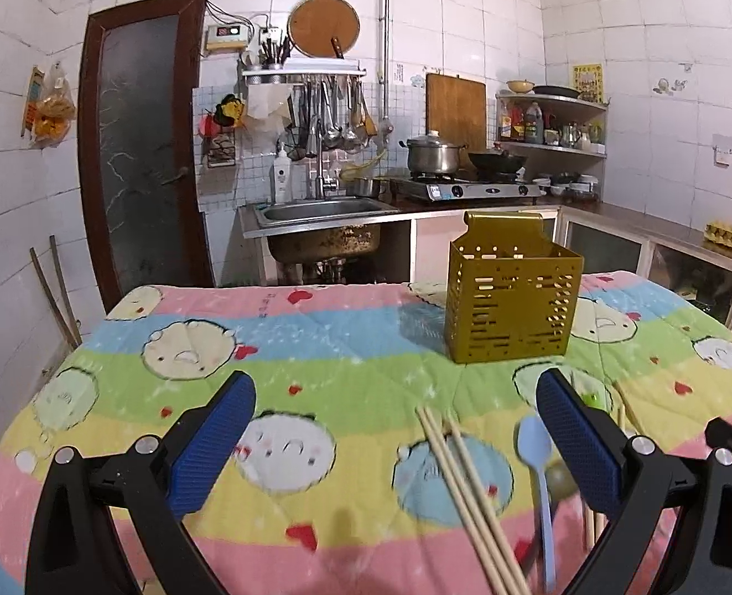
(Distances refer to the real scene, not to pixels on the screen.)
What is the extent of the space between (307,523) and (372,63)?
185.4 cm

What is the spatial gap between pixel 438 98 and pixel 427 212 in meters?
0.905

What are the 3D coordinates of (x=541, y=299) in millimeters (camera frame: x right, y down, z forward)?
(200, 4, 355)

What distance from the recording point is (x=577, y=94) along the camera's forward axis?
156.0cm

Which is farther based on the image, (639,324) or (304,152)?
(304,152)

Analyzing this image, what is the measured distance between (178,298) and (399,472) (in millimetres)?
483

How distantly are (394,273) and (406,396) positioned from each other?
114.4 centimetres

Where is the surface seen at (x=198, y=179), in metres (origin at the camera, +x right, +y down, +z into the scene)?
(-0.798, -0.537, 1.402)

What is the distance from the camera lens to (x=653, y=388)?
0.283 m

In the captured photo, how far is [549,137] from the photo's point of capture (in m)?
1.740

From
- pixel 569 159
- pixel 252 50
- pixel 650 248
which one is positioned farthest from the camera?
pixel 569 159

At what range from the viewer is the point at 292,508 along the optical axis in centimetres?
21.9

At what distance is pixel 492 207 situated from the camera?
4.485 feet

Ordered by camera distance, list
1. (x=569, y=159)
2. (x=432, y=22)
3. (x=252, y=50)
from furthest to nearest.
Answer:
1. (x=569, y=159)
2. (x=432, y=22)
3. (x=252, y=50)

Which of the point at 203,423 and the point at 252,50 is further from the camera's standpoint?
the point at 252,50

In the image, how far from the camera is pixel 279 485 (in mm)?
239

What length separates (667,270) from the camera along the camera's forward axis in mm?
1107

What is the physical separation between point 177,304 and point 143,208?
1206 mm

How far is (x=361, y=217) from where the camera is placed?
1.168 m

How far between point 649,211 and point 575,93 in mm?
867

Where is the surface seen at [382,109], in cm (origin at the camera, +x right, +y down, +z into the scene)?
(6.9, -96.8, 157.6)

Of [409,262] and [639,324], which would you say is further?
[409,262]

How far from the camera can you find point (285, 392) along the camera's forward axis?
0.345m
